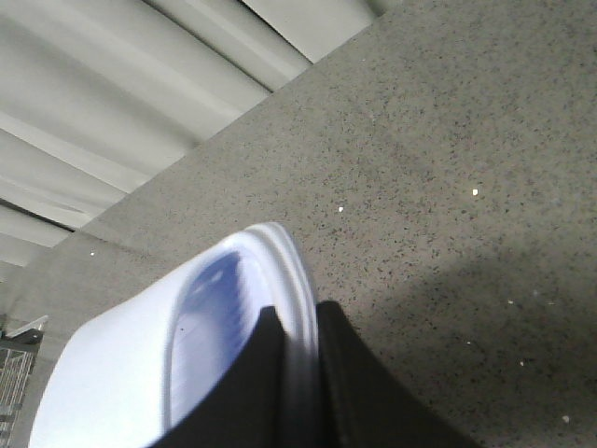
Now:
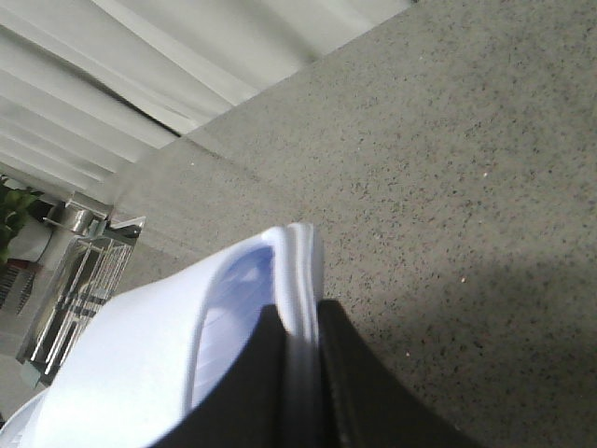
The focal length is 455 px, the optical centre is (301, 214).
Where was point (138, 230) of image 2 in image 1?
[38, 334]
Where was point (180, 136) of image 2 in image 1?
[74, 231]
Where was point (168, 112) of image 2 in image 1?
[60, 210]
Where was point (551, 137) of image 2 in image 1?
[376, 175]
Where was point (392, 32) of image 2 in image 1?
[258, 116]
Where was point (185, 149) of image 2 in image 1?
[81, 242]
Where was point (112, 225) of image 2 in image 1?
[7, 334]
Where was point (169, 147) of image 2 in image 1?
[63, 243]
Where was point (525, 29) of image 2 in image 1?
[348, 105]
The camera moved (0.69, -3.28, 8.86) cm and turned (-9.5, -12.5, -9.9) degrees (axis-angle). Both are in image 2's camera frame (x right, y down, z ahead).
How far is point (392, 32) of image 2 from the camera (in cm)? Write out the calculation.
In image 1: (258, 116)
Lens distortion: small
Corrected for the turn = (258, 116) rotated by (9.5, 12.5, 9.9) degrees = (383, 35)
Parallax in x = 383 − 392 = -9 px, too small to triangulate
Depth by eye ≈ 49.8 cm
